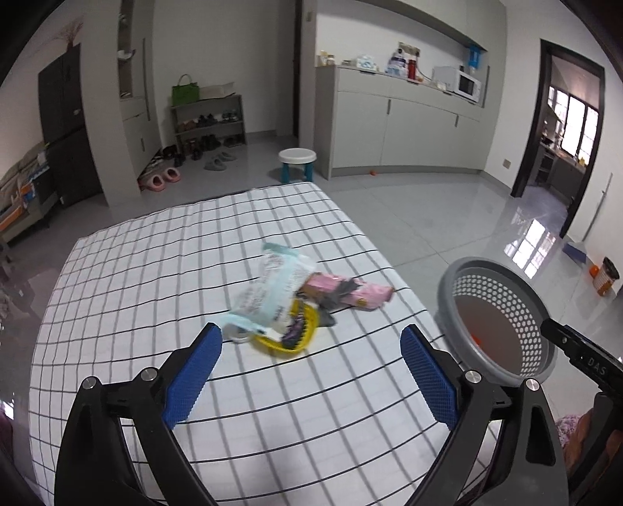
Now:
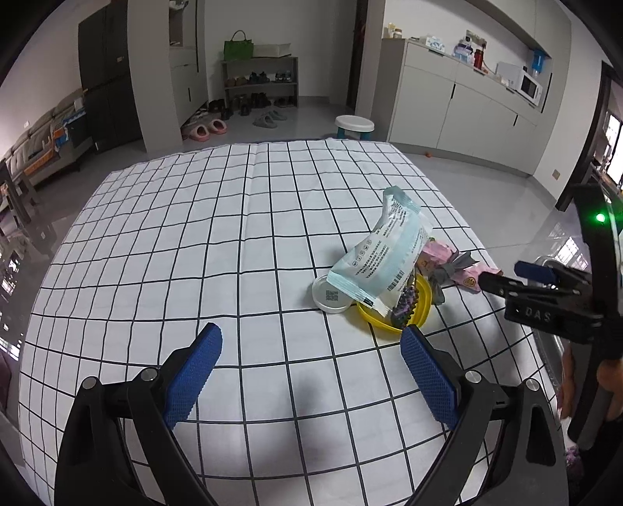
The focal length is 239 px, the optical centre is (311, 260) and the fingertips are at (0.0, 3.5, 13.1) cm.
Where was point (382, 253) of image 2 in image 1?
[262, 295]
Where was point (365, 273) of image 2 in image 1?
[252, 311]
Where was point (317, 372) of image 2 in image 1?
[232, 385]
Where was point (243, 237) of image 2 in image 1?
[179, 292]
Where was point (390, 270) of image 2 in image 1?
[271, 307]
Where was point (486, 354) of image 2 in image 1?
[380, 362]
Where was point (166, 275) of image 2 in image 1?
[130, 327]
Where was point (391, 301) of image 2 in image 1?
[281, 329]
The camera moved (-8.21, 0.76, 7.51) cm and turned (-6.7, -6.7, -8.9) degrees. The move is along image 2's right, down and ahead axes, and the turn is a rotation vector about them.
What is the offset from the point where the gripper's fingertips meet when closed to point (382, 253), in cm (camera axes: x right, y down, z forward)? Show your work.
Match in image 1: (262, 295)
Lens distortion: small
Without the rotation = (262, 295) rotated by (6.7, 6.7, 8.9) degrees = (288, 261)
Disparity in x = 288 - 382 = -94 px
Pixels from centre = 288 - 311 = -23 px
Depth = (focal length * move right - pixels from centre * move ahead) / disparity = (239 * (-8.21) - (-23) * 7.51) / (-94) = (-1962.19 - (-172.73)) / (-94) = -1789.46 / (-94) = 19.0 cm
Right of the camera ≈ 5.8 cm
Down from the camera ≈ -0.6 cm
From the fingertips = (right, down, depth) - fingertips = (5.8, -0.6, 19.0) - (0.0, 3.5, 13.1) = (5.8, -4.1, 5.9) cm
Between the fingers? no
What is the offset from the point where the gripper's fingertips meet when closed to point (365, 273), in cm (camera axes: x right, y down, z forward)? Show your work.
Match in image 1: (252, 311)
Lens distortion: small
Without the rotation = (252, 311) rotated by (6.7, 6.7, 8.9) degrees = (277, 274)
Disparity in x = 277 - 365 = -88 px
Pixels from centre = 277 - 311 = -34 px
Depth = (focal length * move right - pixels from centre * move ahead) / disparity = (239 * (-8.21) - (-34) * 7.51) / (-88) = (-1962.19 - (-255.34)) / (-88) = -1706.85 / (-88) = 19.4 cm
Right of the camera = (x - centre x) * depth / focal length = (365 - 311) * 19.4 / 239 = 4.4 cm
Down from the camera = (y - centre y) * depth / focal length = (273 - 260) * 19.4 / 239 = 1.1 cm
From the fingertips = (right, down, depth) - fingertips = (4.4, 1.1, 19.4) - (0.0, 3.5, 13.1) = (4.4, -2.4, 6.3) cm
Between the fingers? no
